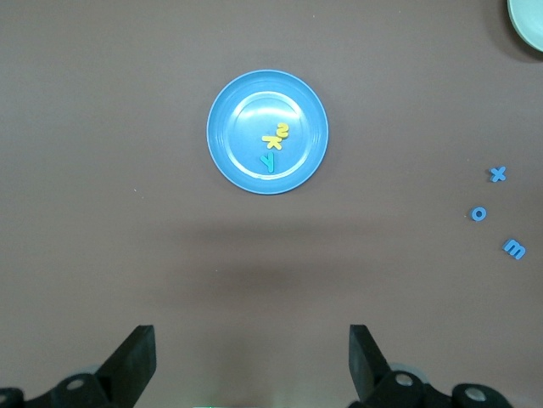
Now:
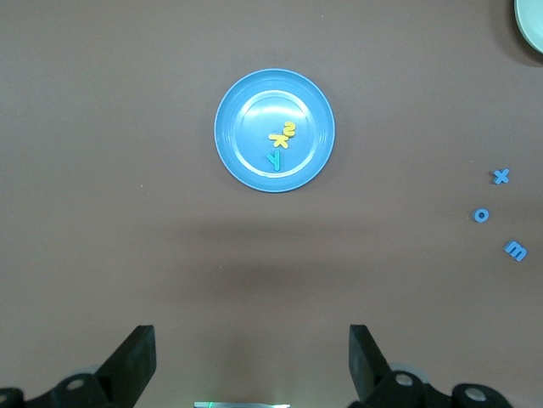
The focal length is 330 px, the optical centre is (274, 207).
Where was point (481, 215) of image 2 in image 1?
[478, 214]
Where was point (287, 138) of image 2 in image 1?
[280, 140]
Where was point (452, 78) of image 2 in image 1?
[446, 76]
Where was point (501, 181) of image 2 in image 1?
[498, 179]
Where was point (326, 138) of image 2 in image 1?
[319, 138]
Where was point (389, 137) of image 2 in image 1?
[384, 136]
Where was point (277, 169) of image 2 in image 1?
[270, 171]
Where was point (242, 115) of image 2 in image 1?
[234, 117]
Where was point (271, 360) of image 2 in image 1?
[269, 363]
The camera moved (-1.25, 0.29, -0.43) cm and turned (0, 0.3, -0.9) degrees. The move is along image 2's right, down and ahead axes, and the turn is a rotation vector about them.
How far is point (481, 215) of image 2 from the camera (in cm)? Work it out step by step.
Same point in image 1: (478, 214)
Lens distortion: small
Without the rotation = (478, 214) rotated by (0, -0.3, 0.9) degrees = (475, 217)
Parallax in x = 475 − 481 = -6 px, too small to triangulate
Depth ≈ 58.6 cm
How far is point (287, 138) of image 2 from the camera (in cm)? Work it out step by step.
Same point in image 1: (280, 140)
Lens distortion: small
Without the rotation = (280, 140) rotated by (0, -0.3, 0.9) degrees = (279, 140)
Parallax in x = 279 − 287 = -8 px, too small to triangulate
Depth ≈ 55.5 cm
